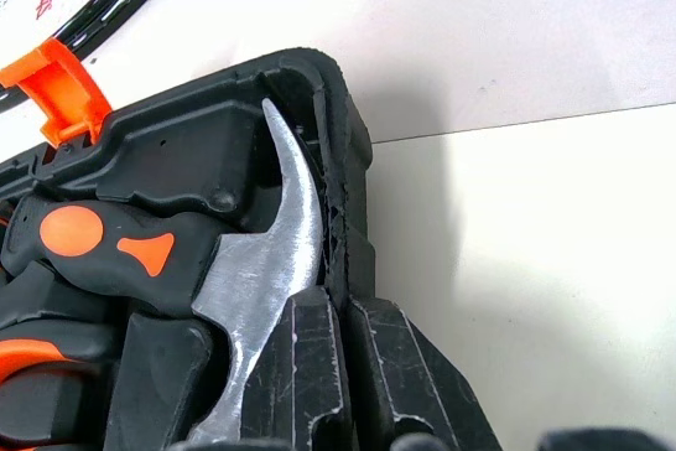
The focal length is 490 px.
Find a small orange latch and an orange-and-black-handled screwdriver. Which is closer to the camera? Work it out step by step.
Small orange latch: pixel (50, 73), depth ≈ 17.4 cm
Orange-and-black-handled screwdriver: pixel (109, 248), depth ≈ 14.4 cm
Depths: 14.4 < 17.4
Closer to the camera: orange-and-black-handled screwdriver
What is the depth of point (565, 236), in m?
0.115
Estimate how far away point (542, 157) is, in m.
0.126
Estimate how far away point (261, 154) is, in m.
0.144
